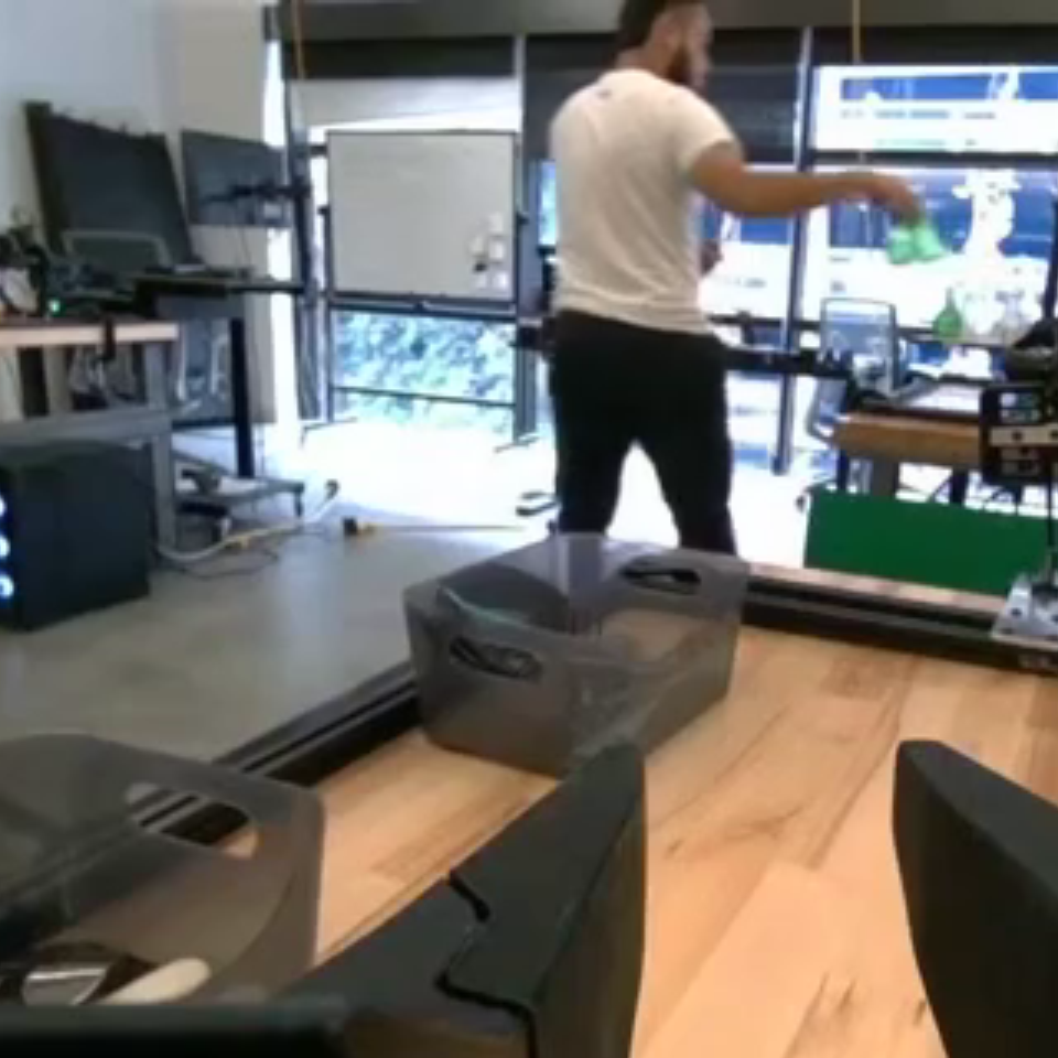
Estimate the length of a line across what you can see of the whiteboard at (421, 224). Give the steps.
Physical size ≈ 71.7 cm
Endpoints: (420, 294), (423, 132)
Size in pixels = √((423 - 420)² + (294 - 132)²) = 162 px
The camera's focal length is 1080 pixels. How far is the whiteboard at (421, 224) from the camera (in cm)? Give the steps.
Distance = focal length · physical size / size in pixels = 1080 · 71.7 / 162 = 478.0 cm
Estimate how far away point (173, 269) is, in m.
3.689
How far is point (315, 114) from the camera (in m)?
5.103
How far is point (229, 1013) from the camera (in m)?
0.036
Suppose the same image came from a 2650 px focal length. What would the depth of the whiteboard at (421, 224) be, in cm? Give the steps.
Distance = focal length · physical size / size in pixels = 2650 · 71.7 / 162 = 1172.9 cm
